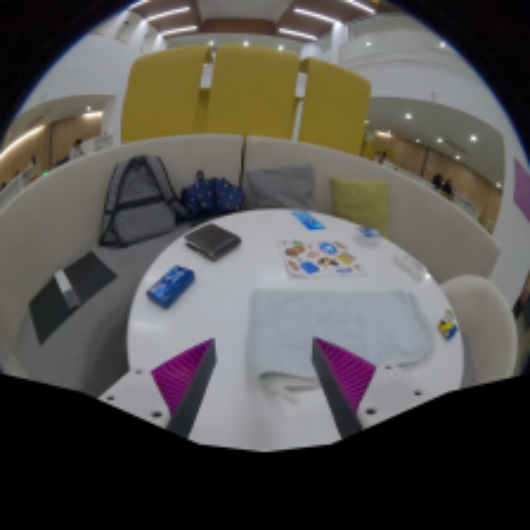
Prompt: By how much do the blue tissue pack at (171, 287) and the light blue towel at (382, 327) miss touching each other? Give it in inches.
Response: Roughly 5 inches.

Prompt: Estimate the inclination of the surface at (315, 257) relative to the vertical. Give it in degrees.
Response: Roughly 90°.

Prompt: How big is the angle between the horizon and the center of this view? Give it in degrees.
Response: Roughly 38°.

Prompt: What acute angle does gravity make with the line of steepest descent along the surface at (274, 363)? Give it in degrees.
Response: Roughly 71°.

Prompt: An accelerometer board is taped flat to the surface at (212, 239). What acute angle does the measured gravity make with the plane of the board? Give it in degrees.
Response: Roughly 85°.

